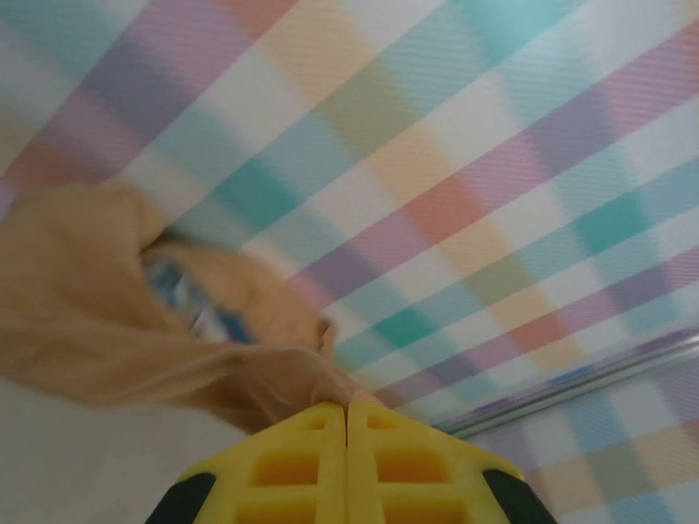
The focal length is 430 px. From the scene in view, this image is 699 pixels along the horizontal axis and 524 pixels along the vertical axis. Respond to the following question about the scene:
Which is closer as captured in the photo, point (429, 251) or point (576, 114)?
point (576, 114)

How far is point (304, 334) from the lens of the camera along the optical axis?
0.681 metres

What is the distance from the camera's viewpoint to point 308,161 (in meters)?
0.516

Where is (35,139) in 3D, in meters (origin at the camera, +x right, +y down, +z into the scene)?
(-0.347, -0.140, 0.478)

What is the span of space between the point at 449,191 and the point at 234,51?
0.302m

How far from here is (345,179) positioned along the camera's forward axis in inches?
21.07

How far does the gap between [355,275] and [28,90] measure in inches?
17.71

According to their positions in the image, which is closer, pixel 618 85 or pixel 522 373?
pixel 618 85

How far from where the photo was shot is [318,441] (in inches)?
2.84

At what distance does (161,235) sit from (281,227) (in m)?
0.162

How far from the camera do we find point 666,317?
2.467 feet

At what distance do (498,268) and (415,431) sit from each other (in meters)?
0.619

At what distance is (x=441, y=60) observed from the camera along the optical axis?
44.4 cm

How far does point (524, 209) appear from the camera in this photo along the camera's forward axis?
0.579 meters

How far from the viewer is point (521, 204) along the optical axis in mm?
573

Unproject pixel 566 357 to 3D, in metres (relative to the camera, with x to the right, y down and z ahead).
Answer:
(0.432, 0.182, 0.825)

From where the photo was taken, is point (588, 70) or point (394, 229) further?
point (394, 229)
